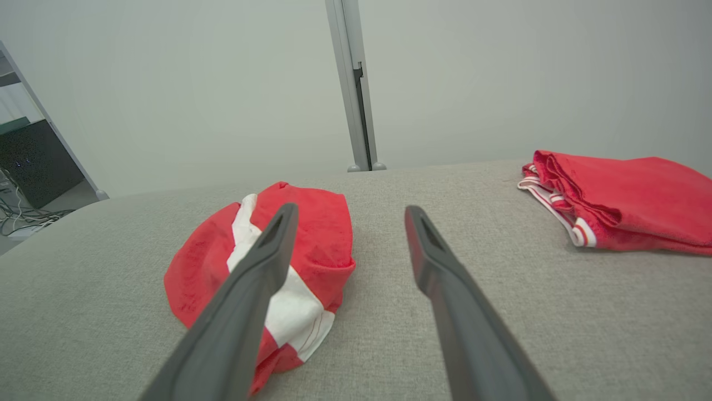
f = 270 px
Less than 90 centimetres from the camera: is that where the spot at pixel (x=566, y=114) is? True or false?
True.

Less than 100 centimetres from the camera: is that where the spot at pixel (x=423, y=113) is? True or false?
True.

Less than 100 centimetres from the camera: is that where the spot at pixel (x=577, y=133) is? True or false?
True.

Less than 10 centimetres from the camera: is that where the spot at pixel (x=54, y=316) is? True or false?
False.

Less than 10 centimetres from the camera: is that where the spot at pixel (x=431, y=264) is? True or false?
True.

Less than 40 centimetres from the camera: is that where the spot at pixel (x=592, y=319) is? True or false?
True.

